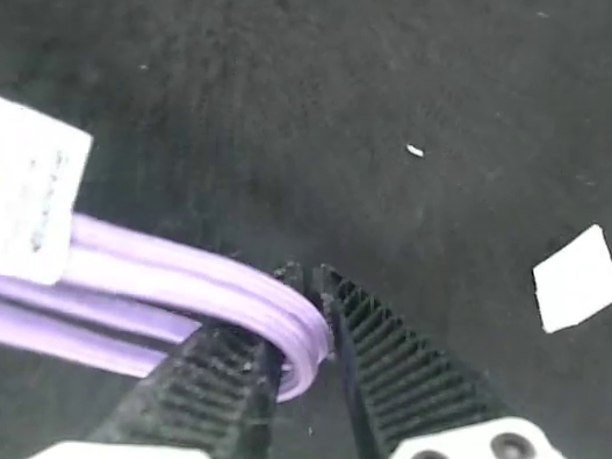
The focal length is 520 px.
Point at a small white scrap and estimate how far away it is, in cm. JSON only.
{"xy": [580, 280], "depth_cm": 14.5}
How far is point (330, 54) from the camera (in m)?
0.12
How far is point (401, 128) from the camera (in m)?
0.12
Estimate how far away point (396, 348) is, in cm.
10.3
